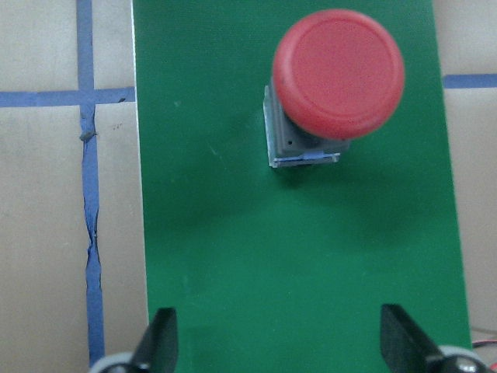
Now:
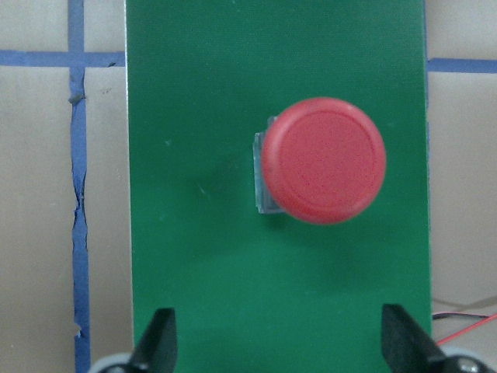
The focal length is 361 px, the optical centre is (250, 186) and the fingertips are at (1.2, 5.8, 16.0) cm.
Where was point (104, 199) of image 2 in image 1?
[117, 236]
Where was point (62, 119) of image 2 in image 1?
[74, 157]
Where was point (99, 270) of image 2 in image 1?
[114, 310]
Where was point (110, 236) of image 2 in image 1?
[124, 274]
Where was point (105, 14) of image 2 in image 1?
[114, 51]
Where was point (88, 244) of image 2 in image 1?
[102, 283]
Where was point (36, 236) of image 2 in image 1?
[49, 278]
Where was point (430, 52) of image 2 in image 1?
[443, 69]
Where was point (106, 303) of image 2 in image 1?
[121, 342]
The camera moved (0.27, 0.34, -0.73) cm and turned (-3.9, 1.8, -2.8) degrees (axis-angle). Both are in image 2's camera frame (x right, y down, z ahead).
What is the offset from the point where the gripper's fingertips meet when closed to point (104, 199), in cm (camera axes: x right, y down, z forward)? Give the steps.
In image 1: (117, 236)
Lens distortion: small
Without the rotation = (117, 236) rotated by (3.9, -1.8, 2.8) degrees = (103, 205)
Disparity in y = 205 - 199 = 6 px, too small to triangulate
Depth ≈ 24.0 cm
Right of the camera = (x - centre x) · depth / focal length = (104 - 250) · 24.0 / 361 = -9.7 cm
Down from the camera = (y - centre y) · depth / focal length = (199 - 186) · 24.0 / 361 = 0.9 cm
Offset = (right, down, depth) - fingertips = (-9.7, 0.9, 24.0) - (1.2, 5.8, 16.0) = (-10.9, -4.9, 8.0) cm
Would closing now pinch that exact spot? no
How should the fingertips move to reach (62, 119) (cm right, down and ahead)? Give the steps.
In image 1: (74, 157)
Lens distortion: small
Without the rotation = (74, 157) rotated by (3.9, -1.8, 2.8) degrees = (60, 122)
Disparity in y = 122 - 119 = 3 px, too small to triangulate
Depth ≈ 23.8 cm
Right of the camera = (x - centre x) · depth / focal length = (62 - 250) · 23.8 / 361 = -12.4 cm
Down from the camera = (y - centre y) · depth / focal length = (119 - 186) · 23.8 / 361 = -4.4 cm
Offset = (right, down, depth) - fingertips = (-12.4, -4.4, 23.8) - (1.2, 5.8, 16.0) = (-13.6, -10.2, 7.8) cm
Would closing now pinch that exact spot? no
